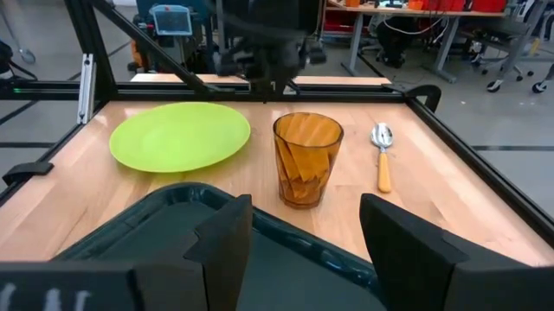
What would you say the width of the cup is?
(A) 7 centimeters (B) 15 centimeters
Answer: (A)
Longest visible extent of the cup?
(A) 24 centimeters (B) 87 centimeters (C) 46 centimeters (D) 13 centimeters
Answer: (D)
